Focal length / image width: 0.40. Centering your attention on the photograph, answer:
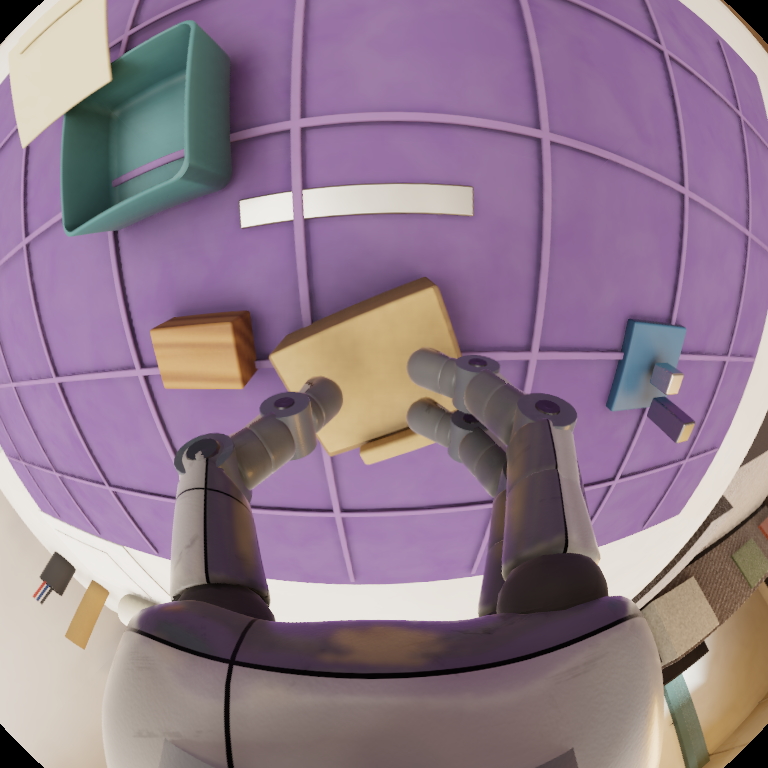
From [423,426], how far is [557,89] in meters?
0.22

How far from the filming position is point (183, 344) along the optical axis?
0.15 metres

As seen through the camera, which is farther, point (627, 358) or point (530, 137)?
point (627, 358)

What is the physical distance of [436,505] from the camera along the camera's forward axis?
9.77 inches

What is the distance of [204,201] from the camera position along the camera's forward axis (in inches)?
5.42

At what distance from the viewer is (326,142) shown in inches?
5.05

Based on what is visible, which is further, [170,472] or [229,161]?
[170,472]

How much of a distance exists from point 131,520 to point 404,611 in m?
0.41

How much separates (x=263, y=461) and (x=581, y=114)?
252mm

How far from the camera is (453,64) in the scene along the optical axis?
0.10 m

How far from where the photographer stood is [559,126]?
0.12 m

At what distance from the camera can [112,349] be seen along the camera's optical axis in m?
0.18

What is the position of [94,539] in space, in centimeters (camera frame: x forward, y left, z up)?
(33.5, 53.1, -28.5)

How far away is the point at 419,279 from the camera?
0.525ft

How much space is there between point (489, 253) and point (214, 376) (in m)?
0.17

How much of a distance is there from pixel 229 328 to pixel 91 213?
131mm

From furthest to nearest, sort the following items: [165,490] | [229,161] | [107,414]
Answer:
[165,490]
[107,414]
[229,161]

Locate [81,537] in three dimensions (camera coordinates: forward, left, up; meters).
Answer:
(0.343, 0.596, -0.303)

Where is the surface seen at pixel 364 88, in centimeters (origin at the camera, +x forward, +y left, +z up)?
(11.3, 1.1, 16.0)

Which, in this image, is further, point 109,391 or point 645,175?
point 109,391

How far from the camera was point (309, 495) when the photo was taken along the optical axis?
0.24m

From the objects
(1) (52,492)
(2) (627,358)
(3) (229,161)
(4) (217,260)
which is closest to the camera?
(3) (229,161)

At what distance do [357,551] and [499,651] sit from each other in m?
0.29
